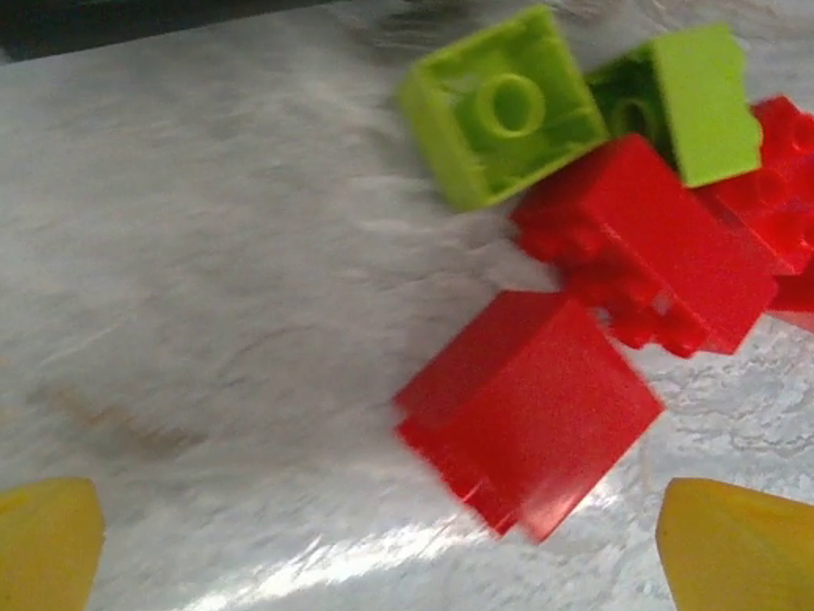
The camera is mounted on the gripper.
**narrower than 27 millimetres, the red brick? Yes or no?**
No.

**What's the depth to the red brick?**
116 millimetres.

